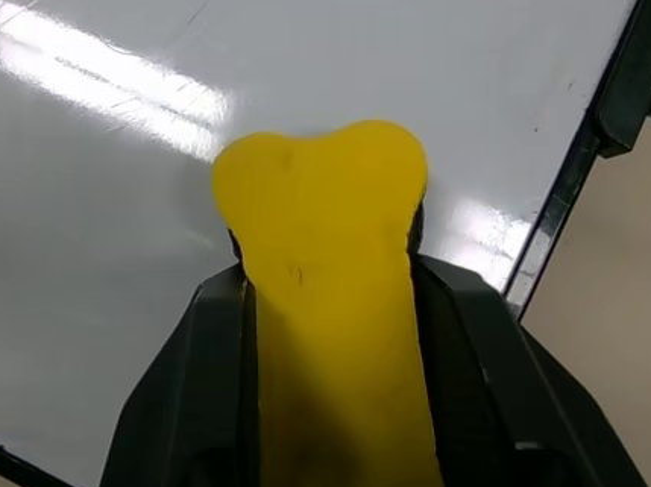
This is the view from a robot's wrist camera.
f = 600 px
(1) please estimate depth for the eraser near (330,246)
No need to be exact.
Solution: 0.09 m
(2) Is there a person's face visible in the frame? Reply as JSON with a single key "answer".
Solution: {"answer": "no"}
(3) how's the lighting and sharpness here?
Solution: Slightly soft focus, bright glare
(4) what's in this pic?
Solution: A yellow object with a rounded, two-lobed end sits between black gripper fingers above a glossy pale surface with a dark edge.
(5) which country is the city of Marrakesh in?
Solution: Morocco
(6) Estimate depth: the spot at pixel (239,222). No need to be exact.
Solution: 0.09 m
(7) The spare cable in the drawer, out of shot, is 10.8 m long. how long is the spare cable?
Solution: The spare cable is 10.8 m long.
